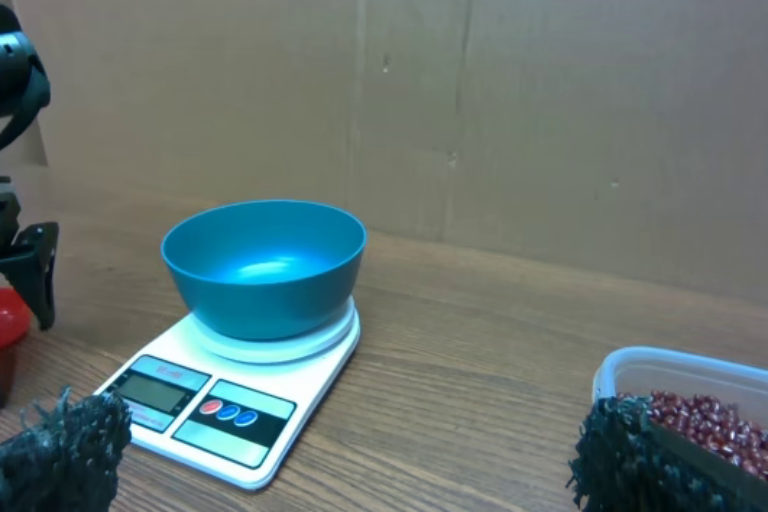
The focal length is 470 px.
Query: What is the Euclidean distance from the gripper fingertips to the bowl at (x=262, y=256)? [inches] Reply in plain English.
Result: Right now, the bowl at (x=262, y=256) is 15.4 inches from the gripper tips.
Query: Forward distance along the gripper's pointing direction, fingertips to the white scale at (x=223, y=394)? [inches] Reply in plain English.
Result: For the fingertips to be even with the white scale at (x=223, y=394), the arm must advance 7.6 inches.
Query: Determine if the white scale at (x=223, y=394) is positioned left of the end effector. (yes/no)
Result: Yes
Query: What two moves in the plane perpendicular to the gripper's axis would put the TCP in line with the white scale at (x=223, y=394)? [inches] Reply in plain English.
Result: To line the gripper up with the white scale at (x=223, y=394) in its own frame, it should move 3.9 inches to the left and 6.5 inches down.
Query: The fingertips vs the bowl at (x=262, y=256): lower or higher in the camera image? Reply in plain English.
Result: The fingertips are lower in the camera image.
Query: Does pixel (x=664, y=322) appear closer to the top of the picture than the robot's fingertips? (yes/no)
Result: Yes.
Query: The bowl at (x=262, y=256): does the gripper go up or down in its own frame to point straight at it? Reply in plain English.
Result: To aim directly at the bowl at (x=262, y=256), the end effector must shift, in its own frame, down.
